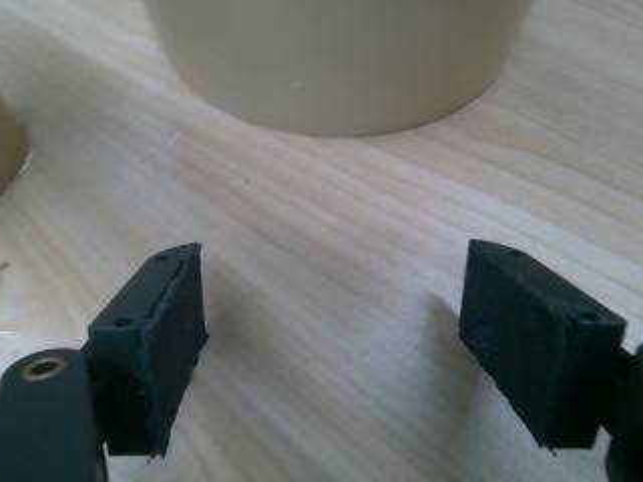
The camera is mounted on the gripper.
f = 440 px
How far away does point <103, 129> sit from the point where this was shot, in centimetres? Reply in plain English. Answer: The depth of point <103, 129> is 13.6 centimetres.
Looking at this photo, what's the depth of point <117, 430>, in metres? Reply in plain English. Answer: Looking through the camera, point <117, 430> is about 0.062 metres away.
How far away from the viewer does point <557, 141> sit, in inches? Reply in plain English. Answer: The z-distance from the camera to point <557, 141> is 5.6 inches.
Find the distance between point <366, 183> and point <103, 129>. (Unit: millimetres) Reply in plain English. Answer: The 3D distance between point <366, 183> and point <103, 129> comes to 86 millimetres.
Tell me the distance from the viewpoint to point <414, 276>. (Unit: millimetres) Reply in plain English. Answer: Seen from the camera, point <414, 276> lies at a depth of 116 millimetres.
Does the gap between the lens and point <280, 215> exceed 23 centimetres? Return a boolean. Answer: false
